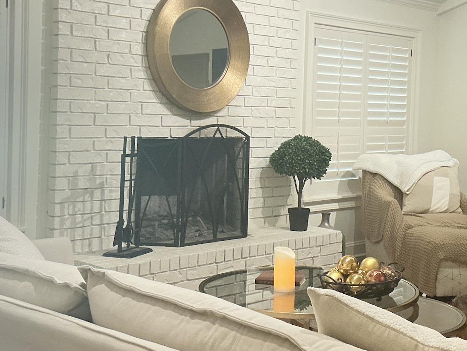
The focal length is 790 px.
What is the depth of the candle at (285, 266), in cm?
344.0
